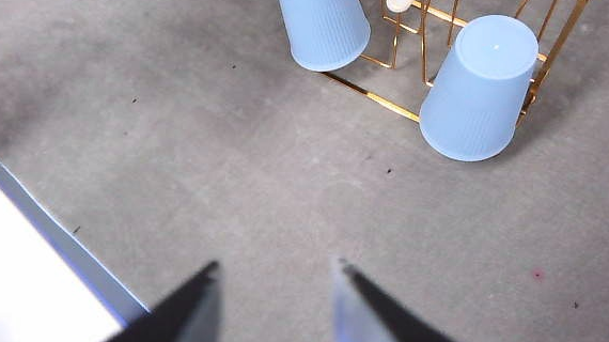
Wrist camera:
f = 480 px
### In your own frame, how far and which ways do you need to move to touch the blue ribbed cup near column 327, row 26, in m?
0.037 metres to the right, 0.044 metres up, 0.346 metres forward

